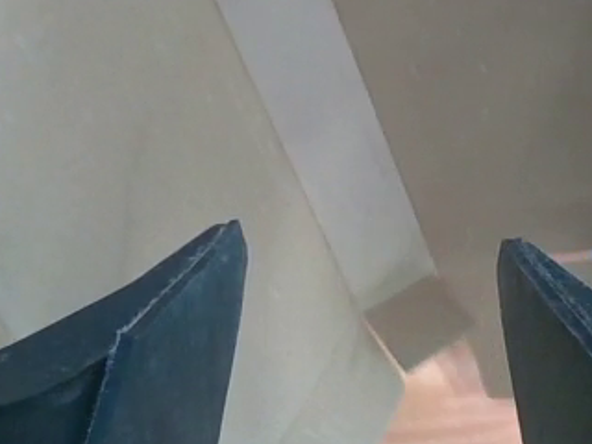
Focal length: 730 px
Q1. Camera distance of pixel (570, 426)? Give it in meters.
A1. Approximately 0.095 meters.

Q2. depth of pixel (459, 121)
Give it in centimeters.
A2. The depth is 40.1 centimeters.

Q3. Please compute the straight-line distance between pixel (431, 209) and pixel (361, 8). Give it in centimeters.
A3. Straight line: 13.5 centimeters.

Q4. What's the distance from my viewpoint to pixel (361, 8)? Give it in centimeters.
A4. About 38.2 centimeters.

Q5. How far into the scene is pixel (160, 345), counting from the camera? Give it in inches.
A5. 4.0 inches.

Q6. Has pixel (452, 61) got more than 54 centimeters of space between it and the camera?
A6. nope

